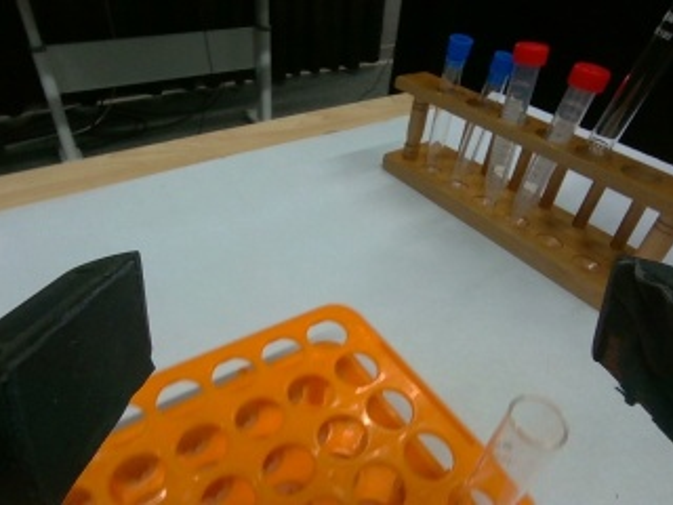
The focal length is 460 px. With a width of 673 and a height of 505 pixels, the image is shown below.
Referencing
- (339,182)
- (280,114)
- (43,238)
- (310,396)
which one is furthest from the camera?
(280,114)

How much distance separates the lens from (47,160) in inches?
63.57

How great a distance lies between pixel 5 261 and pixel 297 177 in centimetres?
22.7

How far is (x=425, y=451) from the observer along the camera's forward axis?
17.3 centimetres

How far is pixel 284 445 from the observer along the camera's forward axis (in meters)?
0.163

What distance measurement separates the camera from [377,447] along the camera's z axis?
0.165m

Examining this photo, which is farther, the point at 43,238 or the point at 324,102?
the point at 324,102

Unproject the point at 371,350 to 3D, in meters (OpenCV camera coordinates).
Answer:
(0.015, 0.043, 0.199)

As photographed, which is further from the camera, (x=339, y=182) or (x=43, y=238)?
(x=339, y=182)

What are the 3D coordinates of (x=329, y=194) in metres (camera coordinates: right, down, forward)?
(-0.006, -0.049, 0.389)

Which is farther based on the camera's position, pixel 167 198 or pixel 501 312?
pixel 167 198

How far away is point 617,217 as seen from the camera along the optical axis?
39.0cm

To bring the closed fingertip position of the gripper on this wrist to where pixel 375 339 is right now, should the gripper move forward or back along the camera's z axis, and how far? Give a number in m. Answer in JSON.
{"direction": "forward", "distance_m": 0.091}

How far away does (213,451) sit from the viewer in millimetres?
162

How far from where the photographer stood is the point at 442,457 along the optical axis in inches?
6.88

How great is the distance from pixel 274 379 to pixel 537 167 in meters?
0.238

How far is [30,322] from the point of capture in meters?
0.060

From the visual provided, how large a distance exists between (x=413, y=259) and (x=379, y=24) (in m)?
2.575

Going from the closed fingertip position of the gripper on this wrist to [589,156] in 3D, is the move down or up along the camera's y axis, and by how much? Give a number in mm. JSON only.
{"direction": "up", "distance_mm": 67}

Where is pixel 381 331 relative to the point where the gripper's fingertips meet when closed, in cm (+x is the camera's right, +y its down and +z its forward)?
(1.9, 3.9, 16.0)

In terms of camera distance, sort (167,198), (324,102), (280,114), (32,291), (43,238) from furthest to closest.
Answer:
(324,102), (280,114), (167,198), (43,238), (32,291)

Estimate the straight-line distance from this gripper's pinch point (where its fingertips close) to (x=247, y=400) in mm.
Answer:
90

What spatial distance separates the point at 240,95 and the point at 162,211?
199.2 centimetres

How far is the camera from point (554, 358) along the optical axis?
26.8 cm

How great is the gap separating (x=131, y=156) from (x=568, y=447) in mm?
440

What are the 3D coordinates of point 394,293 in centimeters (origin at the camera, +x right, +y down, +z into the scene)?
(3.8, 2.7, 30.1)

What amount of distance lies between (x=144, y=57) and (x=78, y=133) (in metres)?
0.445
